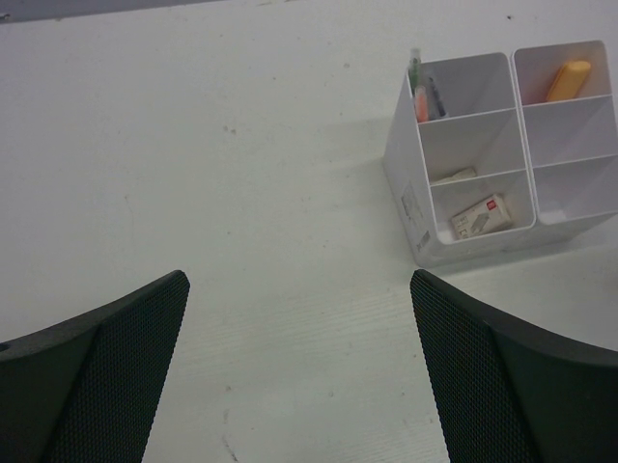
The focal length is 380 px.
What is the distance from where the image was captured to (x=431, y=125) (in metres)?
0.326

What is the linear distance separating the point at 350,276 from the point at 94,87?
1.318 ft

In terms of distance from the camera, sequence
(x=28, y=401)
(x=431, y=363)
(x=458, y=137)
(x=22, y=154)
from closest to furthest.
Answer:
1. (x=28, y=401)
2. (x=431, y=363)
3. (x=458, y=137)
4. (x=22, y=154)

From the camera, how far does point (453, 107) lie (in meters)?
0.373

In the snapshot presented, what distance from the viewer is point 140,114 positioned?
45.9 centimetres

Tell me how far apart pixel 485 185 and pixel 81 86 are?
49.3 centimetres

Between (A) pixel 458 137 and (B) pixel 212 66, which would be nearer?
(A) pixel 458 137

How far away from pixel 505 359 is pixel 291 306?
300 millimetres

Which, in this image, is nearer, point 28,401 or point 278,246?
point 28,401

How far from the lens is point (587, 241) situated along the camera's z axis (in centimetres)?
40.5

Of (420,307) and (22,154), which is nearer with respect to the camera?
(420,307)

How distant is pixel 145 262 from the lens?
383mm

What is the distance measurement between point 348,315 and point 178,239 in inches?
7.59

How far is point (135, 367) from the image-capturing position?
10.7 cm

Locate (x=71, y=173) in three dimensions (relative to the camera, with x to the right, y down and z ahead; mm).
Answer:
(-276, -70, 424)

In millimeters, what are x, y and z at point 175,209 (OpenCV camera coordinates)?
(-152, -27, 408)

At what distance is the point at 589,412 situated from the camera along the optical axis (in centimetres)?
5.7

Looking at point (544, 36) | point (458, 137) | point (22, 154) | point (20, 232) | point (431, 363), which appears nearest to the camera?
point (431, 363)

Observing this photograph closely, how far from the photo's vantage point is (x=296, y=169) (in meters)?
0.433

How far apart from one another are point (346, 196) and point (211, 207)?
0.485 feet

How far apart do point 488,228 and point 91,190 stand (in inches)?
16.63

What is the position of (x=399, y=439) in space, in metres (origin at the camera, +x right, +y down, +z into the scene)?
(0.073, 0.179, 0.325)

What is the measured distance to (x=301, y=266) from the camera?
386 mm
